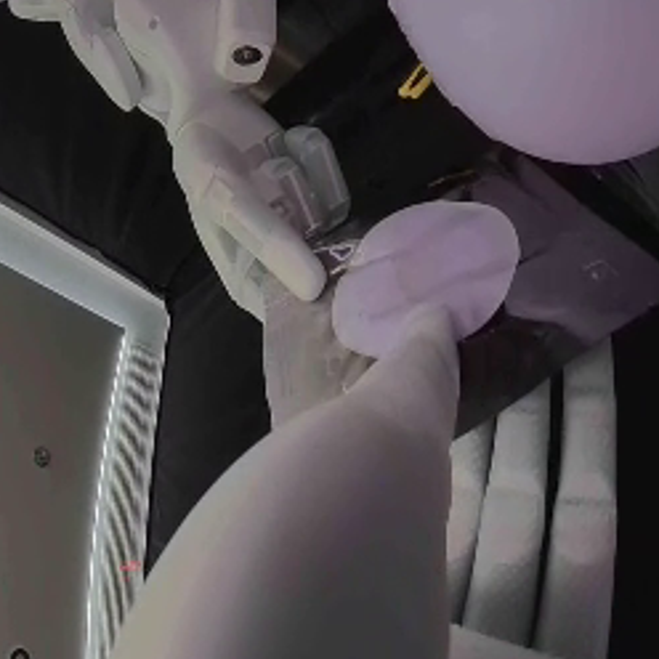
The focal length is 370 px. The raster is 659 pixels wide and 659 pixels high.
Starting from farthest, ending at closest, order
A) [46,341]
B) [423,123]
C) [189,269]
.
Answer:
1. [189,269]
2. [46,341]
3. [423,123]

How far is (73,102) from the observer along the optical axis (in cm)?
105.1

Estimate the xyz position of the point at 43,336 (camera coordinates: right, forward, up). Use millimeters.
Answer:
(-1137, 1195, 36)

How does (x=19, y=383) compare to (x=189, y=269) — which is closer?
(x=19, y=383)

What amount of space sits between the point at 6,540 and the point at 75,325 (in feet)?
2.43

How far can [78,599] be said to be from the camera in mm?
960

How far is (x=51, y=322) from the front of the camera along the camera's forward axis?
1236 millimetres

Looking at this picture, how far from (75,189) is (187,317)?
2.165ft

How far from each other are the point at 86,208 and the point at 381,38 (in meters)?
1.25

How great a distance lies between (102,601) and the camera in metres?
1.02

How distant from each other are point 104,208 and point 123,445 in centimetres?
80.0

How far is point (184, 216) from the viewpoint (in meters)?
1.45

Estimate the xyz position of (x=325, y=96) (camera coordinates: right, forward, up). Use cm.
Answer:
(-1.3, 121.4, 66.0)

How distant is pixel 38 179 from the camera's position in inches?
46.72

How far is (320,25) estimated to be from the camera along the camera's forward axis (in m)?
1.06

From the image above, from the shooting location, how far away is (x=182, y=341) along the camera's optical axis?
1.51 m

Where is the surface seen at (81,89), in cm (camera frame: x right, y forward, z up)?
(-84.5, 103.2, 72.1)

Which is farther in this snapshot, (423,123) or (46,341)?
(46,341)

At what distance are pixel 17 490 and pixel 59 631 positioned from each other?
0.43m

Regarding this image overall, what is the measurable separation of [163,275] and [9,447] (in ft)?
3.03

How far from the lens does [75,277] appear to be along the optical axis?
1.37 metres

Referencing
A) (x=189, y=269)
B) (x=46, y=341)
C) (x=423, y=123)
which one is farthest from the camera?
(x=189, y=269)

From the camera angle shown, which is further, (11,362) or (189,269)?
(189,269)
